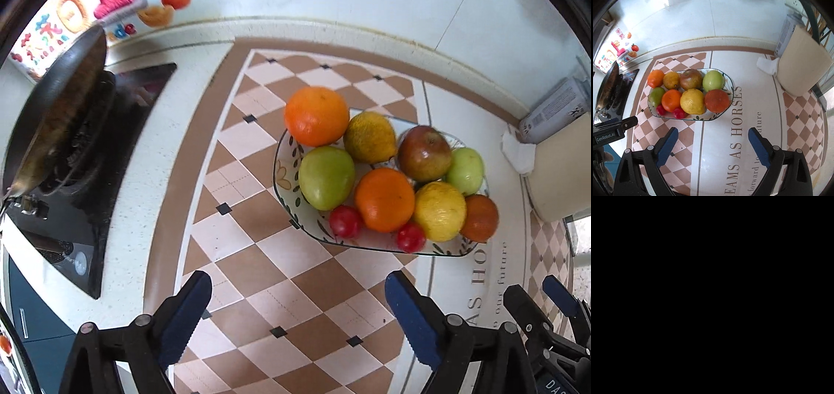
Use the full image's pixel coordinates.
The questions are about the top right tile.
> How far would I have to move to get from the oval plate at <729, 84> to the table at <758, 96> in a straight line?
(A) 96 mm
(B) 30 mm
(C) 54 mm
A
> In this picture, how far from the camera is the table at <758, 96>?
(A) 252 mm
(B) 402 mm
A
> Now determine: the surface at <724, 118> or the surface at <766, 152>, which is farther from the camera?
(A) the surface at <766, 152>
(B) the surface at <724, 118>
B
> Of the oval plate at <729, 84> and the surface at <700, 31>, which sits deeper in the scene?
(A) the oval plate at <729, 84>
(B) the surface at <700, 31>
B
